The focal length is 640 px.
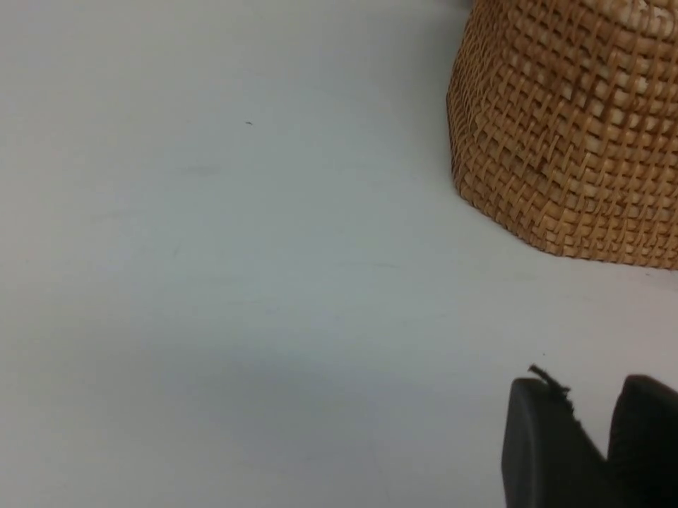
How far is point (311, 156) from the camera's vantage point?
1.079ft

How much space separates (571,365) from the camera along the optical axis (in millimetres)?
253

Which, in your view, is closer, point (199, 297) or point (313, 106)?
point (199, 297)

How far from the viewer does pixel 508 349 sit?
25.5cm

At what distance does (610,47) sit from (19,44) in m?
0.312

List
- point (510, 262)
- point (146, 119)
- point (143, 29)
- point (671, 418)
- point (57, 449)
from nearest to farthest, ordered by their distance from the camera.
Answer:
point (671, 418) < point (57, 449) < point (510, 262) < point (146, 119) < point (143, 29)

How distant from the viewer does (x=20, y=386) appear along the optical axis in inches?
8.36

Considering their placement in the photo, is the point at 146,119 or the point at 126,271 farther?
the point at 146,119

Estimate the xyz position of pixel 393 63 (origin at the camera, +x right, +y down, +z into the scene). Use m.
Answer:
(0.035, -0.123, 0.414)

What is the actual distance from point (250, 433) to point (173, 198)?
0.124m

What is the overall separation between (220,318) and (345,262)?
0.203 ft

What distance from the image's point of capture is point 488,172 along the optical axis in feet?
0.989

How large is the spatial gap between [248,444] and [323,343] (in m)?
0.051

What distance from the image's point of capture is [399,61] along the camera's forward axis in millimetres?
418

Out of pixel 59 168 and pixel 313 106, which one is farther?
pixel 313 106

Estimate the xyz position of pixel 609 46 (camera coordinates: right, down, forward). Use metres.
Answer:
(0.100, -0.077, 0.238)

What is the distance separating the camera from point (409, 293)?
26.9 centimetres

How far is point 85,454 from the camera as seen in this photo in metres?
0.199

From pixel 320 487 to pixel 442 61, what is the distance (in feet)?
1.020

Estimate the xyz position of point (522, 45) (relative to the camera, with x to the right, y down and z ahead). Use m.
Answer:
(0.077, -0.087, 0.269)

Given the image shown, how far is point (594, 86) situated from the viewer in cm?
24.9

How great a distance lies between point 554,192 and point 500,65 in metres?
0.061

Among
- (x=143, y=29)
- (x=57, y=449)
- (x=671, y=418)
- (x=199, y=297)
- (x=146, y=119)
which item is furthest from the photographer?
(x=143, y=29)
